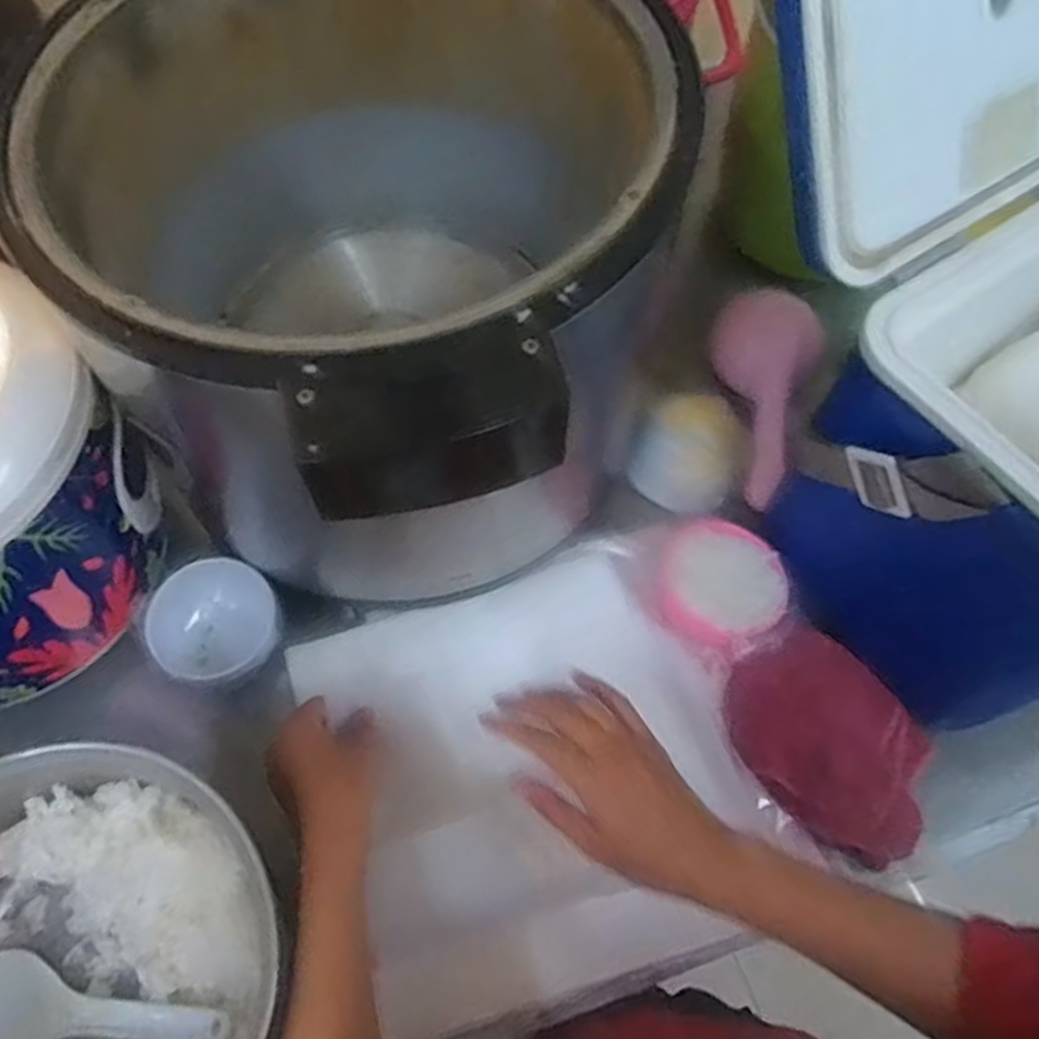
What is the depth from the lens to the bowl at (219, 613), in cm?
61.8
